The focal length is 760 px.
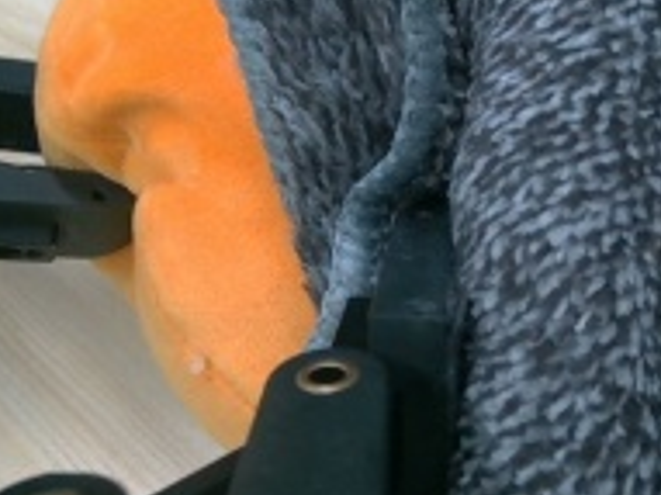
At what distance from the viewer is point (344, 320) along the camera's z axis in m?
0.090

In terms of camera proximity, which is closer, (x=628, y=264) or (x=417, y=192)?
(x=628, y=264)

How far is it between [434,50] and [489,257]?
2.6cm

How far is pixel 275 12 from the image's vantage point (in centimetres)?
8.8

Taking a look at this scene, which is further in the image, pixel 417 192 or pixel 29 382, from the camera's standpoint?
pixel 29 382

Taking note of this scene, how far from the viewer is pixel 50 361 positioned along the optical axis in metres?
0.235

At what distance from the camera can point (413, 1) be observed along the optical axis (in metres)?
0.082

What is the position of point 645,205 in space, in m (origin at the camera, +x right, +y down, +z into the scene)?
(0.030, -0.004, 0.069)

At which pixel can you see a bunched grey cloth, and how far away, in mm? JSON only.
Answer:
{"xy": [555, 19], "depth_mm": 71}

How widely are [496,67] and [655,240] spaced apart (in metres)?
0.024

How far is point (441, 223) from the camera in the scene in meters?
0.089

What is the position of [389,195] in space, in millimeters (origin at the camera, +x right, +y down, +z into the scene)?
(7, -6, 91)

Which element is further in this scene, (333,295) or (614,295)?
(333,295)

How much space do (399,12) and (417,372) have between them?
4.0 cm

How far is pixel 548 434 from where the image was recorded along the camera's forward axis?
6.6 cm

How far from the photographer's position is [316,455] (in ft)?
0.200

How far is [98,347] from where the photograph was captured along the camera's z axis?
9.14 inches
